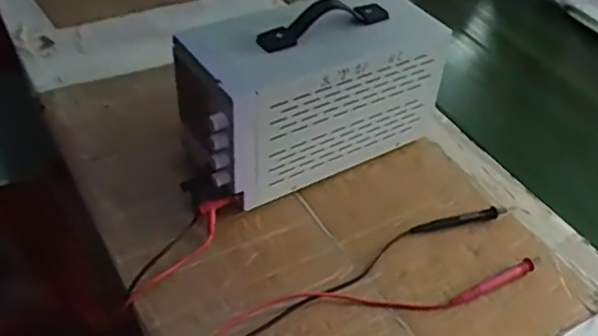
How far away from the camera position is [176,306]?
22.37 inches

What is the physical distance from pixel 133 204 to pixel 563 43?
2.798ft

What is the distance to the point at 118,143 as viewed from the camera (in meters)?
0.755

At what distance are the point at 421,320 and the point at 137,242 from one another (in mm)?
292

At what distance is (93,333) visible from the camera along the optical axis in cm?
131.4

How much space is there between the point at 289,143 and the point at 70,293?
2.729 ft

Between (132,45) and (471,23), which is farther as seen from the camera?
(471,23)

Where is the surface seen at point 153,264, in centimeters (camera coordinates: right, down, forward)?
(-13.4, 8.9, 59.2)

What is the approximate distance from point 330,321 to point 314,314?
0.61 inches

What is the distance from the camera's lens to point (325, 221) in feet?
2.167

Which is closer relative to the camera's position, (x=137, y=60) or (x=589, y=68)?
(x=137, y=60)

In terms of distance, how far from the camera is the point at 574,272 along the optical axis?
622 millimetres

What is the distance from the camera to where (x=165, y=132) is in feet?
2.437

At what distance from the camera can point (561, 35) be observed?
114.8 cm

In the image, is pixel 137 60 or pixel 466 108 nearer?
pixel 137 60

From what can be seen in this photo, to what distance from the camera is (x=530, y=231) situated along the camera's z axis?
65.4cm

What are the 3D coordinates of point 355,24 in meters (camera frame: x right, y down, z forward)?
(0.058, -0.149, 0.651)

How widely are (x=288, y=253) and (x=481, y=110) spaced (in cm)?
89.3

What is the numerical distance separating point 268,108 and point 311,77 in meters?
0.050

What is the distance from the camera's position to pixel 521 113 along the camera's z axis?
1212mm

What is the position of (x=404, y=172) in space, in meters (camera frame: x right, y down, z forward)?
(0.118, 0.005, 0.698)

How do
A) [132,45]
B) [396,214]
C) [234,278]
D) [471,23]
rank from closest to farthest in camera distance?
[234,278] → [396,214] → [132,45] → [471,23]

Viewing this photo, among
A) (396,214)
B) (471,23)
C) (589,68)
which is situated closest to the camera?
(396,214)
